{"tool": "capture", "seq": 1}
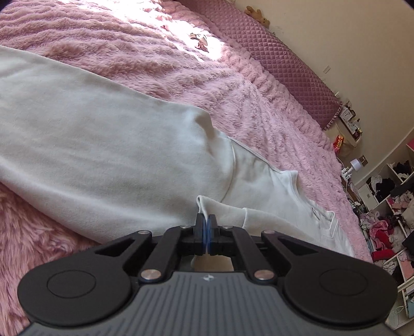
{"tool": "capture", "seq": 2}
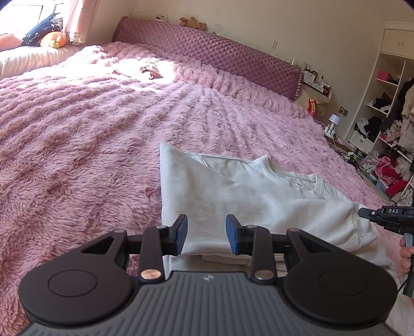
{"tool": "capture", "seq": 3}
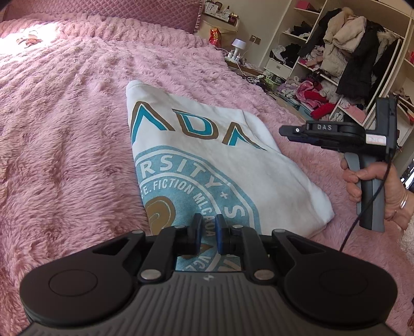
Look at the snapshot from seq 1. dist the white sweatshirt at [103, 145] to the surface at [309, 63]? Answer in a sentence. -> Taking depth into account, the white sweatshirt at [103, 145] and the surface at [309, 63] are 2291 mm apart.
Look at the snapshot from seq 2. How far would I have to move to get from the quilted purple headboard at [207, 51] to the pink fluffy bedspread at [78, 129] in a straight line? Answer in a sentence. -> Between the quilted purple headboard at [207, 51] and the pink fluffy bedspread at [78, 129], the distance is 1763 mm.
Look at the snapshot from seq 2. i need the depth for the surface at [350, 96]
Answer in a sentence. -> The distance between the lens and the surface at [350, 96] is 2023 mm.
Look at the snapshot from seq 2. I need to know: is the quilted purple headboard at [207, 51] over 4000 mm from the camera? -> nope
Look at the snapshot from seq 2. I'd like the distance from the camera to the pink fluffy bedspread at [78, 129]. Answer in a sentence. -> Along the camera's viewing axis, the pink fluffy bedspread at [78, 129] is 317 mm out.
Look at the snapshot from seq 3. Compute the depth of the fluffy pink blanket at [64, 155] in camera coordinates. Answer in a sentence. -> From the lens, the fluffy pink blanket at [64, 155] is about 190 mm away.
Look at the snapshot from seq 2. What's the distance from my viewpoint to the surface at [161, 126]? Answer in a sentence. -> The z-distance from the camera to the surface at [161, 126] is 467 mm.
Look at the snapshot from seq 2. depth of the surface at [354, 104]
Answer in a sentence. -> The distance between the camera and the surface at [354, 104] comes out to 2079 mm.
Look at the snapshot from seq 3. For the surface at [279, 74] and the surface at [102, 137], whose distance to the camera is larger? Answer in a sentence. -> When the surface at [279, 74] and the surface at [102, 137] are compared by camera distance, the farther is the surface at [279, 74].
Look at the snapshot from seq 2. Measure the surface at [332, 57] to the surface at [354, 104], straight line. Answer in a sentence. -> As the crow flies, the surface at [332, 57] to the surface at [354, 104] is 790 mm.
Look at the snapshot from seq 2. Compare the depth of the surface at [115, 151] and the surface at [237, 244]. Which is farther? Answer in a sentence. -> In terms of distance to the camera, between the surface at [115, 151] and the surface at [237, 244] the larger belongs to the surface at [115, 151].
